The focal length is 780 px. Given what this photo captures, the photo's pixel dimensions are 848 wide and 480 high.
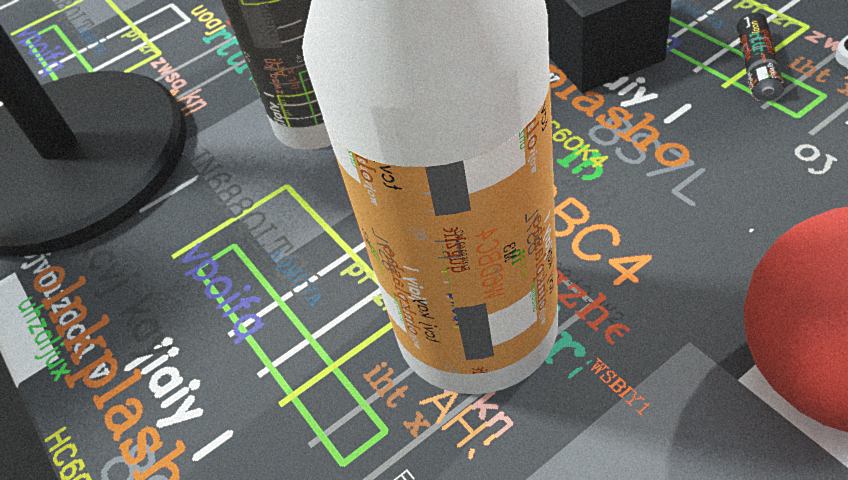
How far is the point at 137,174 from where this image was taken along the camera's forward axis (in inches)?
14.93

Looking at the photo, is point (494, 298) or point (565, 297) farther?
point (565, 297)

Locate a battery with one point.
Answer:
(760, 57)

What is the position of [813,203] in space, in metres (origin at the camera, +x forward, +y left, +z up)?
(0.325, -0.161, 0.015)

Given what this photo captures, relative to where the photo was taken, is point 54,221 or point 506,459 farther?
point 54,221

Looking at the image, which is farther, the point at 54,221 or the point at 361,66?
the point at 54,221

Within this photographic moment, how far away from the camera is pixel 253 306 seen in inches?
13.18

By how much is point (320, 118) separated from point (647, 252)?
16.5 centimetres

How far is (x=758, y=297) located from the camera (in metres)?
0.249

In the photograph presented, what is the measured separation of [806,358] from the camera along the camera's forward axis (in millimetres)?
231

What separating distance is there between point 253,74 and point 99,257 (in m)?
0.112

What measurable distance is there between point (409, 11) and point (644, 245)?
18.4 cm

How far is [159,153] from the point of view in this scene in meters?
0.387

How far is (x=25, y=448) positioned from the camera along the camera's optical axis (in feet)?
3.824

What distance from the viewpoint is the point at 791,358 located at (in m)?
0.235

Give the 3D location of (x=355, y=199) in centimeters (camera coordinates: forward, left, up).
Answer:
(23.1, 2.0, 1.2)

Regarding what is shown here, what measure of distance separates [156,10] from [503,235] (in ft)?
1.190

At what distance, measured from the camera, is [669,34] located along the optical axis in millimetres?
407
